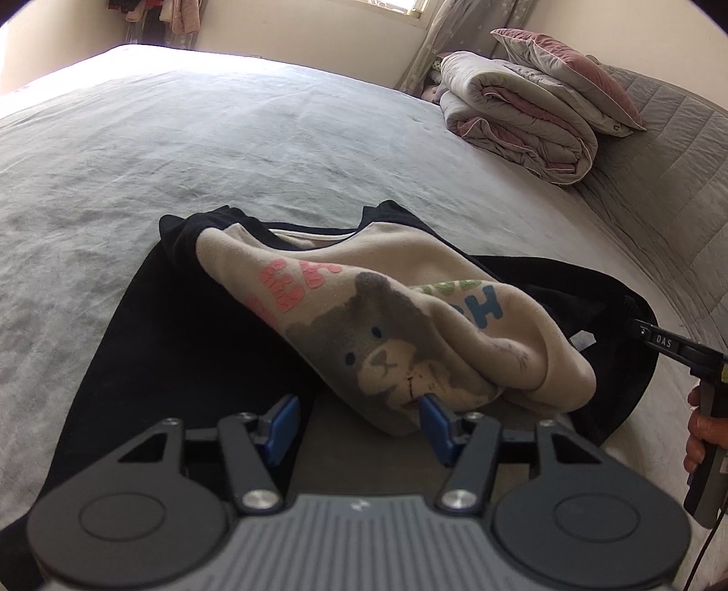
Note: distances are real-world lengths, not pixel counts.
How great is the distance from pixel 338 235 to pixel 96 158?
0.330m

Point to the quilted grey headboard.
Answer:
(664, 192)

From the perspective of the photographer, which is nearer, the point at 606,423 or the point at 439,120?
the point at 606,423

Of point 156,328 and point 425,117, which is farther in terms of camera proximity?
point 425,117

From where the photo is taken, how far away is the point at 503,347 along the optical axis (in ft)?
0.599

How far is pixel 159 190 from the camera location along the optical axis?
11.11 inches

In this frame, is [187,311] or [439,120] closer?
[187,311]

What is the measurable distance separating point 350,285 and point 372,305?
0.60 inches

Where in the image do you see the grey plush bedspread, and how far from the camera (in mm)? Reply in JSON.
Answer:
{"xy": [228, 149], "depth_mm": 381}

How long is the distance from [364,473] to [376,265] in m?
0.142

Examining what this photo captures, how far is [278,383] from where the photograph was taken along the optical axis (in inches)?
7.39

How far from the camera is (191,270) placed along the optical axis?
198 millimetres

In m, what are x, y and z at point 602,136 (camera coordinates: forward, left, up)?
(0.876, -0.895, 0.678)

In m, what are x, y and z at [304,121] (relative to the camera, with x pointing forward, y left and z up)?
(0.538, 0.100, 0.363)

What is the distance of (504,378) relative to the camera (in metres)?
0.180

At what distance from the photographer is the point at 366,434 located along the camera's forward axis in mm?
191

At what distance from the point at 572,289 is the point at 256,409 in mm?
302

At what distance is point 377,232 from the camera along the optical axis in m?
0.270

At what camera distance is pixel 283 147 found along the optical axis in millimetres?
429
